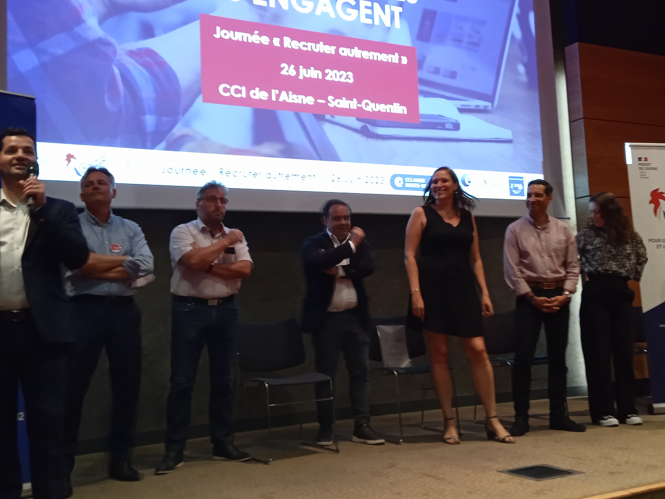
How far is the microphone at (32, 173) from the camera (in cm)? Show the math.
Opposite edges: (35, 161), (29, 200)
Real span across the line of sight ~ 16.0 cm
Apparent span = sqrt((35 - 29)**2 + (200 - 161)**2) = 39 px
Focal length ~ 800 px
Depth = focal length * real span / apparent span = 800 * 16.0 / 39 = 328.2 cm
